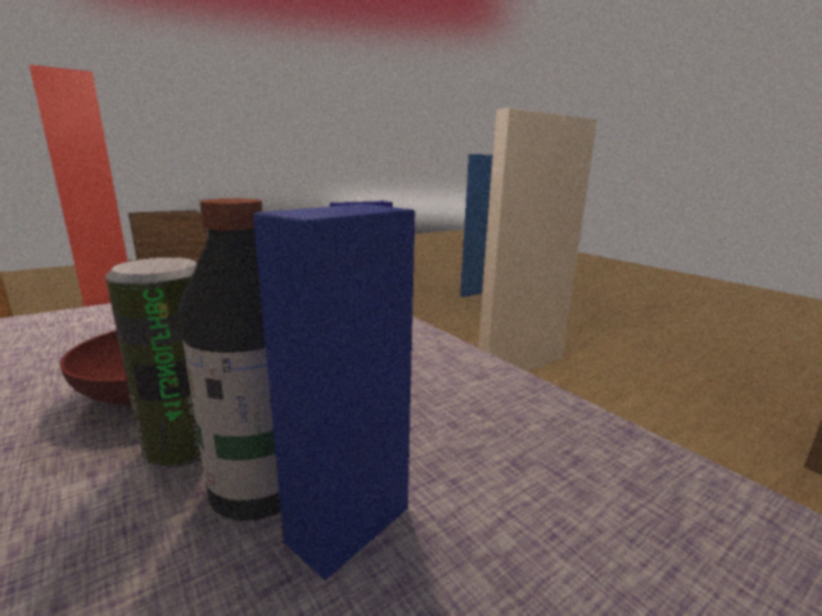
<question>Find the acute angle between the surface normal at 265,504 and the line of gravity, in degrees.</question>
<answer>90</answer>
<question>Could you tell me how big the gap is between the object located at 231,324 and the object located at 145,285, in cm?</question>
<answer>1.7</answer>
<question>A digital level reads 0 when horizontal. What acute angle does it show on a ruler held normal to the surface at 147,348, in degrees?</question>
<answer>0</answer>
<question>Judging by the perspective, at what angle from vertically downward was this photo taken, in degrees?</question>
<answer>72</answer>
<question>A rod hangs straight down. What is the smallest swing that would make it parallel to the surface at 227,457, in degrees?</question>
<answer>0</answer>
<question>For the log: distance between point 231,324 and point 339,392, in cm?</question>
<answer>6.6</answer>
